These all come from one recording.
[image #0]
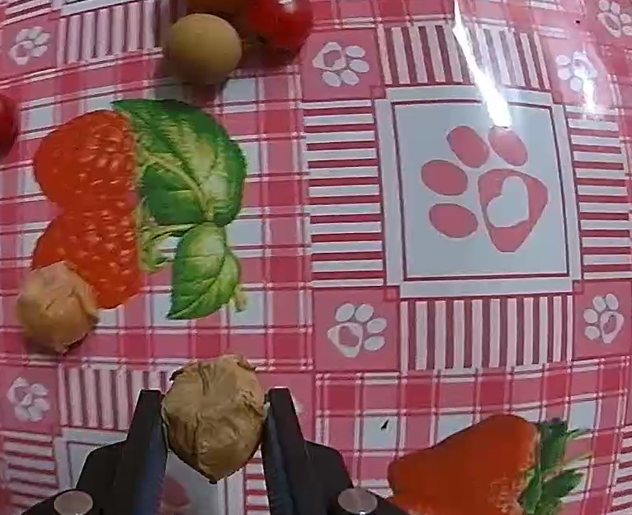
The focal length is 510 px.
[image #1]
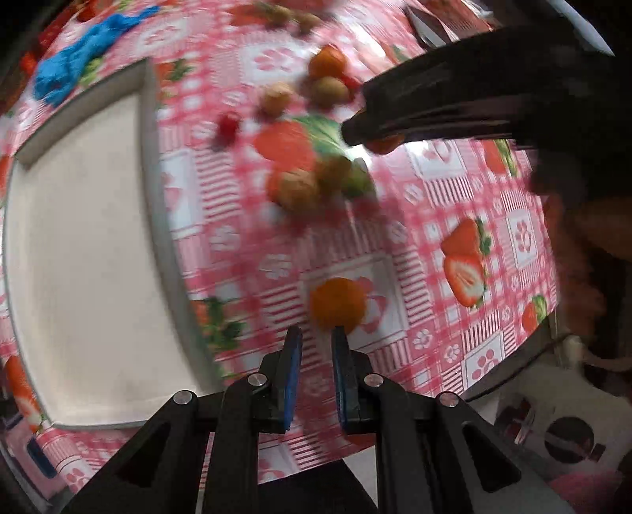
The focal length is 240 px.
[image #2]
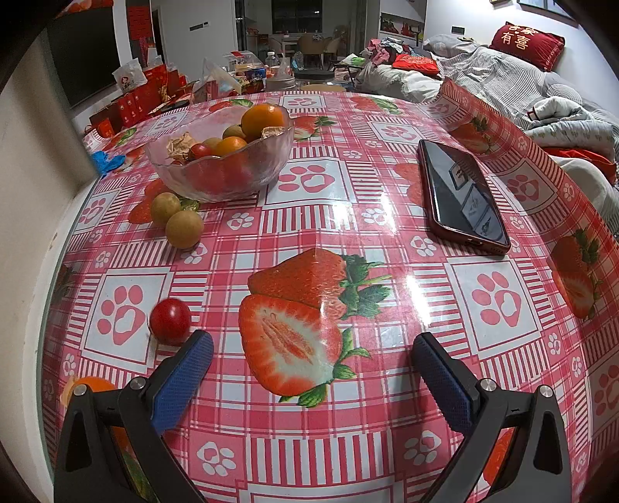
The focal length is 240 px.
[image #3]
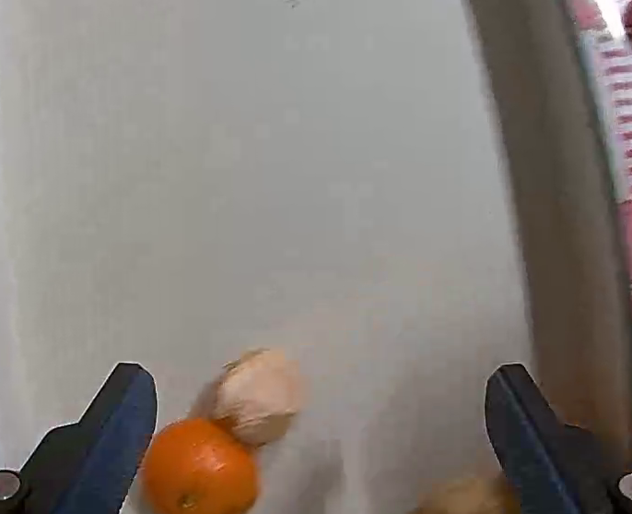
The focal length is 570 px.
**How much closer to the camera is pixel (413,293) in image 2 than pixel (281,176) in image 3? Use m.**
0.057 meters

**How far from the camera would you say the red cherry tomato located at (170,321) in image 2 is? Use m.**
Roughly 0.103 meters

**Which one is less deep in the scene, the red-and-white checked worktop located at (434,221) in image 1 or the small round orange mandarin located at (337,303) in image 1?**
The small round orange mandarin

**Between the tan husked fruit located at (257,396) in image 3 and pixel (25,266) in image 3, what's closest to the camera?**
The tan husked fruit located at (257,396) in image 3

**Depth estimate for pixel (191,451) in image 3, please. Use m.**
Roughly 0.163 meters

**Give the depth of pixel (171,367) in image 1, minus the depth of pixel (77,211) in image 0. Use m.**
-0.043 meters

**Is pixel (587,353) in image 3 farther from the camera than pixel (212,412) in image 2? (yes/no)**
Yes

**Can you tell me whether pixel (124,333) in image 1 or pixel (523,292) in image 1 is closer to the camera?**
Pixel (124,333) in image 1

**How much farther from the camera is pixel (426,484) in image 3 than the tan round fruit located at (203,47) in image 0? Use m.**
0.026 meters

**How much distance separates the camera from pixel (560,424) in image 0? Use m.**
Roughly 0.172 meters

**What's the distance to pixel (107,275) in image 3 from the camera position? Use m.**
Roughly 0.193 meters

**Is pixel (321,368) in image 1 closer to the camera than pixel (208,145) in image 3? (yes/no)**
Yes

